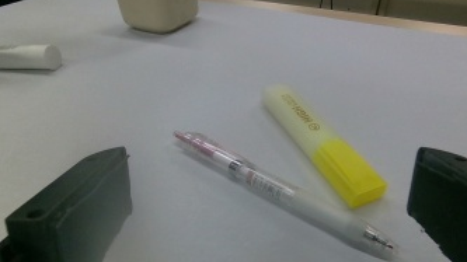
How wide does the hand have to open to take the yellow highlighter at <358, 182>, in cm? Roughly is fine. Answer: 2 centimeters
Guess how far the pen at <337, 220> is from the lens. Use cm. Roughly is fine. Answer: 15 centimeters
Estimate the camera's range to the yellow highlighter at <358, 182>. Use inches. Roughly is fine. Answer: 6 inches
